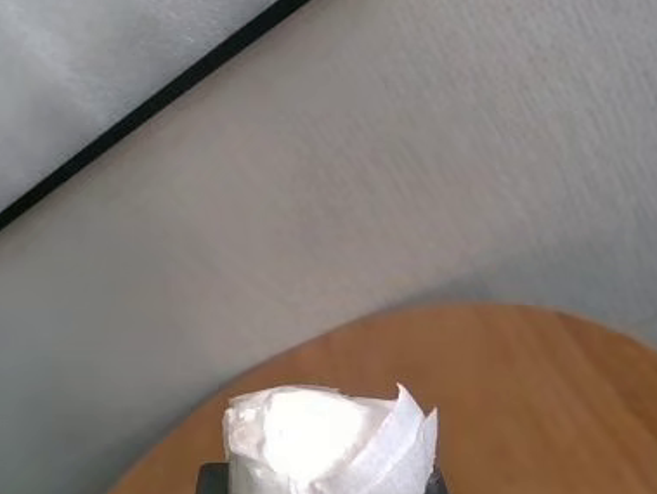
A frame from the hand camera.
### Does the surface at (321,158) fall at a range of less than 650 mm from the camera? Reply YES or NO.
YES

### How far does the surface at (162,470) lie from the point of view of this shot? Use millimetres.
Roughly 588 mm from the viewpoint.

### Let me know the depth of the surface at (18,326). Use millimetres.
Around 641 mm.

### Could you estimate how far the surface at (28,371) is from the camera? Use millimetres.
Close to 676 mm.

